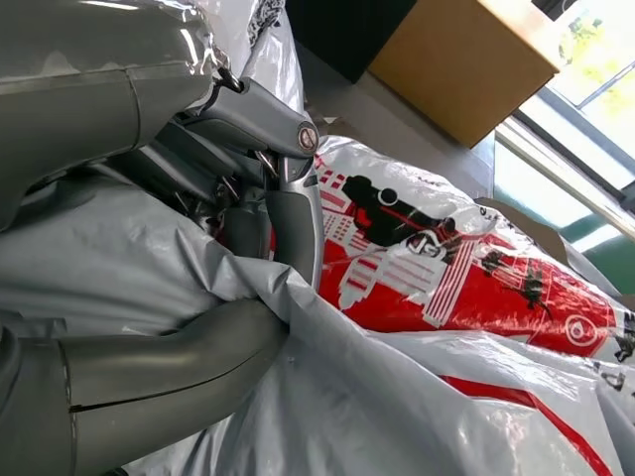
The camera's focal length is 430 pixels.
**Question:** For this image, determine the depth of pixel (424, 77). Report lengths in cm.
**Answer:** Depth: 37.9 cm.

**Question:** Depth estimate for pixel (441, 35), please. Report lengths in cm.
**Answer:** That's 36.4 cm.

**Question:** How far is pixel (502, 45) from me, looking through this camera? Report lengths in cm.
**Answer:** Maybe 36.5 cm.

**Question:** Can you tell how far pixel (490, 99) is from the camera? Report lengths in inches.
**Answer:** Roughly 15.2 in from the viewpoint.

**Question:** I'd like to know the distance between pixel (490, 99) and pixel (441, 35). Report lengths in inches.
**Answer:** Roughly 2.8 in in a straight line.

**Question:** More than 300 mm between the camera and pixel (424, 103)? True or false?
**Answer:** true

